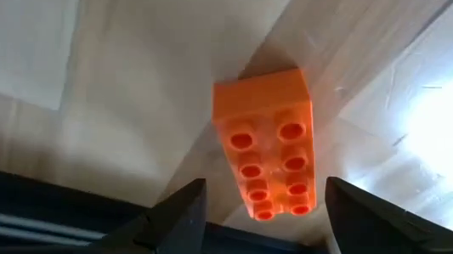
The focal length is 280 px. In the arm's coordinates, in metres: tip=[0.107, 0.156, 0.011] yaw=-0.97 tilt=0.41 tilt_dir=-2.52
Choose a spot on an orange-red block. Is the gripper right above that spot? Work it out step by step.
Orange-red block: at (261, 116)
Where the gripper would land: (269, 181)
Gap right in the picture ≈ -0.005 m
Gap up in the picture ≈ 0.033 m
Picture right, in the arm's axes = (cos(yaw), sin(yaw)) = (cos(-0.97), sin(-0.97)) = (0.565, -0.825)
Picture up, in the arm's axes = (-sin(yaw), cos(yaw)) = (0.825, 0.565)
Move = gap right × picture right + gap up × picture up = -0.005 × (0.565, -0.825) + 0.033 × (0.825, 0.565) = (0.024, 0.023) m
New position = tip + move = (0.107, 0.156) + (0.024, 0.023) = (0.131, 0.179) m
Length of the move = √(0.024² + 0.023²) = 0.033 m
Lined up (within 0.02 m)? 0.033 ≥ 0.02, so no
